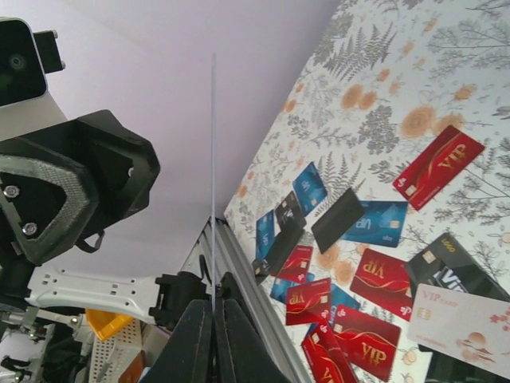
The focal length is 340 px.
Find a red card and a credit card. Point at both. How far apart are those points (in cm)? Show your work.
Red card: at (453, 149), depth ~ 34.9 cm
Credit card: at (375, 229), depth ~ 40.1 cm
Gap across the image ~ 10.4 cm
Depth gap = 40.1 - 34.9 = 5.2 cm
Straight-line distance = sqrt(gap across the image**2 + depth gap**2) = sqrt(10.4**2 + 5.2**2) = 11.6 cm
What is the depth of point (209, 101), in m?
0.729
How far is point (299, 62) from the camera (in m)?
0.733
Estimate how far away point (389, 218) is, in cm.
39.0
